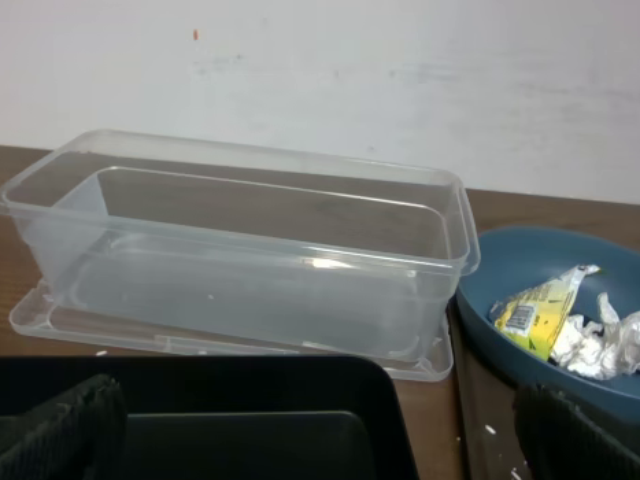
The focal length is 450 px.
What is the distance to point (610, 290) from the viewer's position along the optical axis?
0.396 metres

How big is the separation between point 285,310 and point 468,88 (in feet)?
1.309

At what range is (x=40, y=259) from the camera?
1.030 ft

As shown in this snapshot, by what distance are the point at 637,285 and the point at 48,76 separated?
28.07 inches

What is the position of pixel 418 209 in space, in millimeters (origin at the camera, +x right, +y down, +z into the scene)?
(84, -26, 378)

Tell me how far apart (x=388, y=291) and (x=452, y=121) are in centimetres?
37.1

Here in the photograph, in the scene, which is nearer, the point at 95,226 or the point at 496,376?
the point at 95,226

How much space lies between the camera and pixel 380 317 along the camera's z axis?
0.297 m

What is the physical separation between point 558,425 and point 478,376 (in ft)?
0.834

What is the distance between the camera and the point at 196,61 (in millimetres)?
560

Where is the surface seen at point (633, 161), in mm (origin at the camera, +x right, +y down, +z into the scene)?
(415, -104, 584)

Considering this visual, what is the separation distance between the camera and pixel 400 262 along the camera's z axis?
261mm

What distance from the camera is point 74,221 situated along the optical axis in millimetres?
284

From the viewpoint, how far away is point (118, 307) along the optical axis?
13.22 inches

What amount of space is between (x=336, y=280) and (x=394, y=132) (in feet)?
1.185

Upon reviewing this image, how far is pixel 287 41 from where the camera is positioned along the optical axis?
0.541 m

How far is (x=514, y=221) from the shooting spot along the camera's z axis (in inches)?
21.26

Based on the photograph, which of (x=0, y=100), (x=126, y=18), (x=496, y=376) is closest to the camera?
(x=496, y=376)

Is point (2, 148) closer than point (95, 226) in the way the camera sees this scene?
No

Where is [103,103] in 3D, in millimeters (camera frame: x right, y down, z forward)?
(-291, -183, 596)

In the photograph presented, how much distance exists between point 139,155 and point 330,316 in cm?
22.7

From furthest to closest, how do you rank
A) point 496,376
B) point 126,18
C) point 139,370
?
point 126,18 > point 496,376 > point 139,370

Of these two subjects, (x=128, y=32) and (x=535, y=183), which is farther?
(x=535, y=183)
